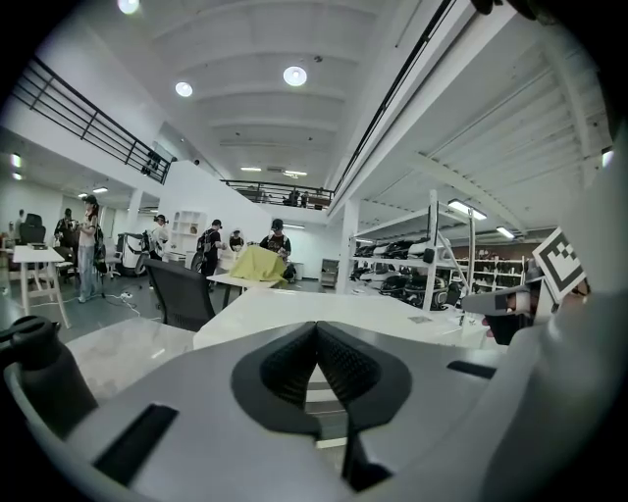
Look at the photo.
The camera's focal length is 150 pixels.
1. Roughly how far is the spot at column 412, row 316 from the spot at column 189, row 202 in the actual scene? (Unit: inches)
roughly 190.6 inches
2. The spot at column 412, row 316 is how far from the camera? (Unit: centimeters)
roughly 25.4 centimeters
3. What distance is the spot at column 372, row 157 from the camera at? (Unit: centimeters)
roughly 182.7 centimeters
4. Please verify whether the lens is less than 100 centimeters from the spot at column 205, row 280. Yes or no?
yes
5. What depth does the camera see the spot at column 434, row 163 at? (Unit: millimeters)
roughly 1553 millimeters
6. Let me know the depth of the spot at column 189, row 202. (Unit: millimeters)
roughly 3217 millimeters
